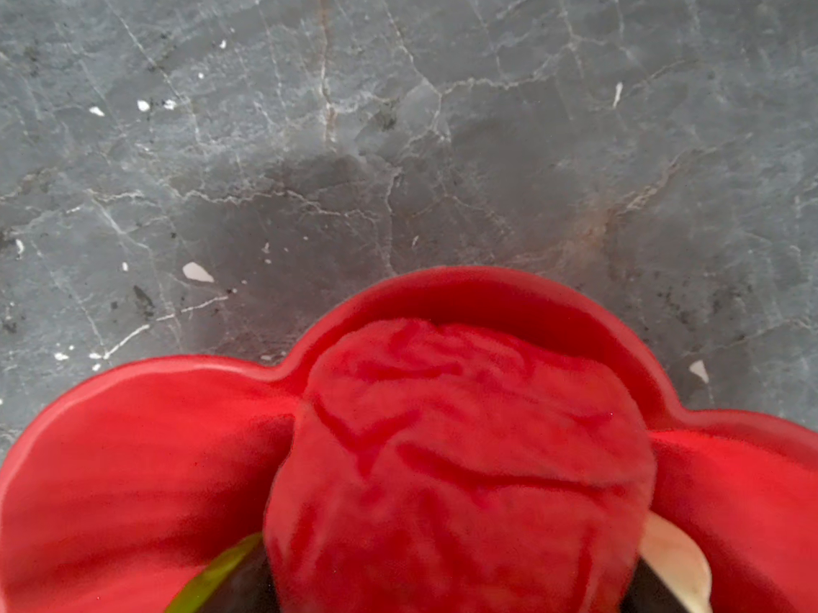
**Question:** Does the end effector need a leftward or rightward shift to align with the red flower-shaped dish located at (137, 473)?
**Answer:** left

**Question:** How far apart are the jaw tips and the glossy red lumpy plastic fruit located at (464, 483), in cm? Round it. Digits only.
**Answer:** 3

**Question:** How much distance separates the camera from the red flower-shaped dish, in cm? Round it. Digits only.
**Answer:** 12

